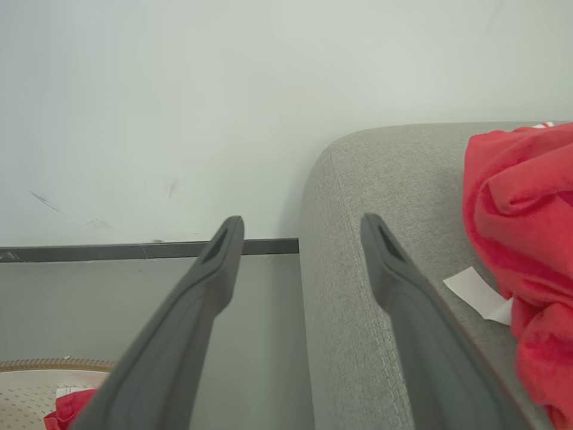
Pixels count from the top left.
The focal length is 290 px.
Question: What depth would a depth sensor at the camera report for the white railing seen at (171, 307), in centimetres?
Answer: No white railing in this image

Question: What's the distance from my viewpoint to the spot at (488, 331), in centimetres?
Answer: 16.1

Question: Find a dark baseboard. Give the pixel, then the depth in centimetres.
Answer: (83, 251), 64.0 cm

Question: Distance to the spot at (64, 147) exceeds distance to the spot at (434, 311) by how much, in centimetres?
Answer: 41.8

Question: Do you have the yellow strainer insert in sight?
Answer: No

